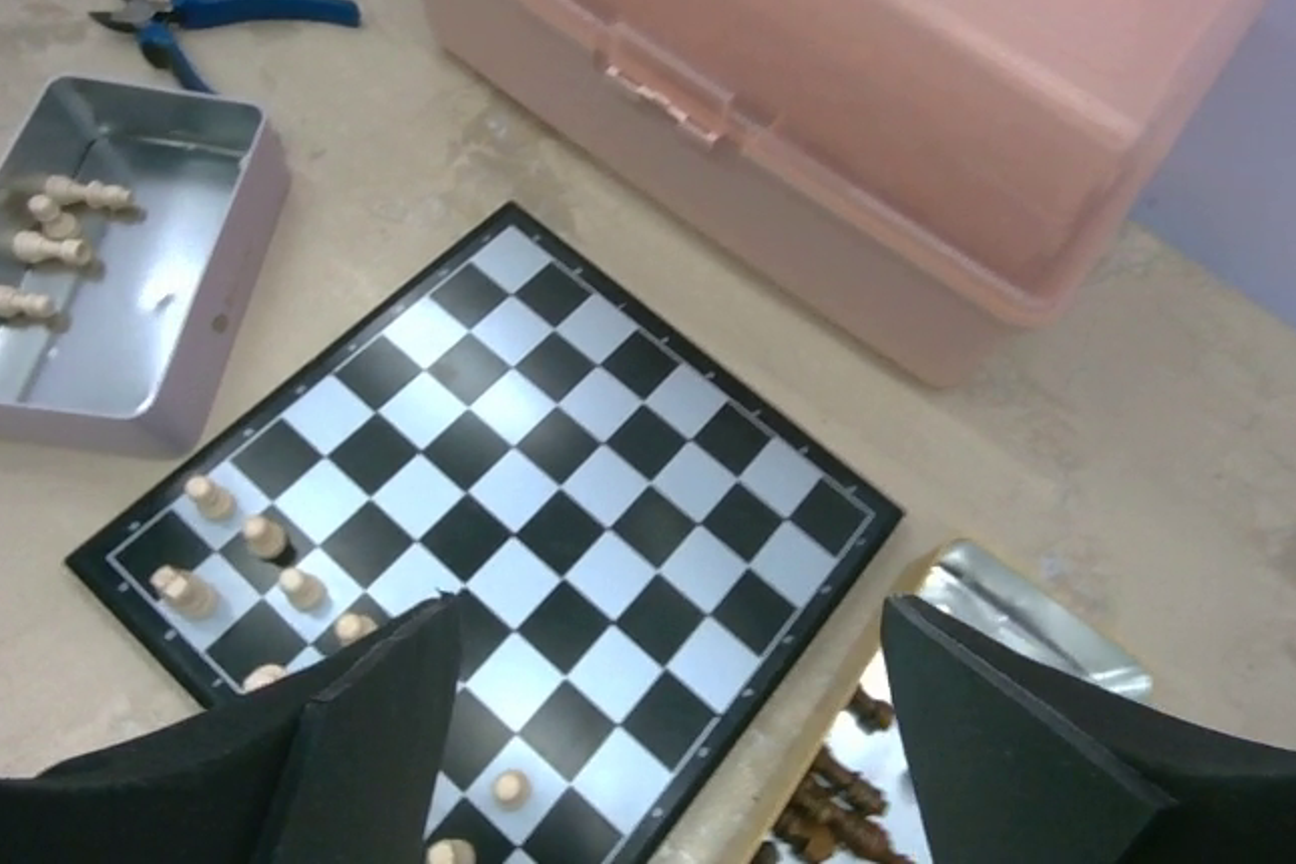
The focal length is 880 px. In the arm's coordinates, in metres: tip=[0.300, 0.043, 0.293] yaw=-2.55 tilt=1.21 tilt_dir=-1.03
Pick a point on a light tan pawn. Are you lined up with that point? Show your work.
Light tan pawn: pixel (183, 591)
Spot straight below the gripper: (596, 748)
Offset right in the picture: about -0.174 m
Offset up in the picture: about 0.057 m
Picture right, in the arm's axes = (cos(yaw), sin(yaw)) = (cos(-2.55), sin(-2.55)) = (-0.830, -0.558)
Picture up, in the arm's axes = (-sin(yaw), cos(yaw)) = (0.558, -0.830)
Move = offset right * picture right + offset up * picture up = -0.174 * (-0.830, -0.558) + 0.057 * (0.558, -0.830) = (0.176, 0.050) m
New position = tip + move = (0.300, 0.043) + (0.176, 0.050) = (0.476, 0.093) m
Length of the move = sqrt(0.176^2 + 0.050^2) = 0.183 m
Lined up (within 0.02 m)? 0.183 >= 0.02, so no
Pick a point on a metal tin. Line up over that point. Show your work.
Metal tin: pixel (93, 380)
Spot straight below the gripper: (596, 748)
Offset right in the picture: about -0.261 m
Offset up in the picture: about 0.173 m
Picture right, in the arm's axes = (cos(yaw), sin(yaw)) = (cos(-2.55), sin(-2.55)) = (-0.830, -0.558)
Picture up, in the arm's axes = (-sin(yaw), cos(yaw)) = (0.558, -0.830)
Move = offset right * picture right + offset up * picture up = -0.261 * (-0.830, -0.558) + 0.173 * (0.558, -0.830) = (0.313, 0.002) m
New position = tip + move = (0.300, 0.043) + (0.313, 0.002) = (0.613, 0.045) m
Length of the move = sqrt(0.313^2 + 0.002^2) = 0.313 m
Lined up to begin with (within 0.02 m)? 0.313 >= 0.02, so no
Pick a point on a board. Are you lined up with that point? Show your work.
Board: pixel (513, 453)
Spot straight below the gripper: (596, 748)
Offset right in the picture: about -0.047 m
Offset up in the picture: about 0.138 m
Picture right, in the arm's axes = (cos(yaw), sin(yaw)) = (cos(-2.55), sin(-2.55)) = (-0.830, -0.558)
Picture up, in the arm's axes = (-sin(yaw), cos(yaw)) = (0.558, -0.830)
Move = offset right * picture right + offset up * picture up = -0.047 * (-0.830, -0.558) + 0.138 * (0.558, -0.830) = (0.116, -0.088) m
New position = tip + move = (0.300, 0.043) + (0.116, -0.088) = (0.416, -0.045) m
Length of the move = sqrt(0.116^2 + (-0.088)^2) = 0.146 m
Lined up (within 0.02 m)? 0.146 >= 0.02, so no
